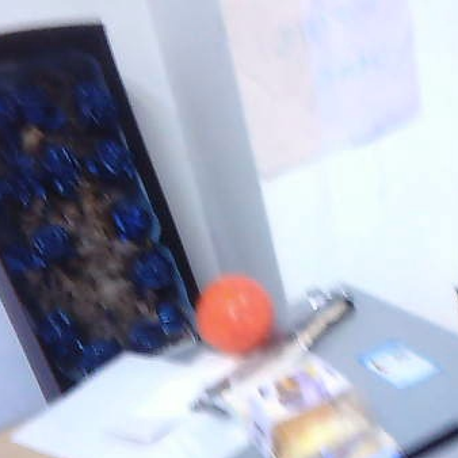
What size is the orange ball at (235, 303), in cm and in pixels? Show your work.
True size ≈ 7.5 cm
Endpoints: (235, 275), (235, 352)
Size in pixels = 352 − 275 = 77 px
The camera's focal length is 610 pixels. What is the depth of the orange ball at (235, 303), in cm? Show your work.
Depth = focal length × true size / size in pixels = 610 × 7.5 / 77 = 59.4 cm
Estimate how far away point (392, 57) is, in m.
0.852
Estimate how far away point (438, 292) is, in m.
1.032
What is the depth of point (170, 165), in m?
0.911
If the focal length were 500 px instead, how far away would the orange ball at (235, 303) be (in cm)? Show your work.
Depth = focal length × true size / size in pixels = 500 × 7.5 / 77 = 48.7 cm
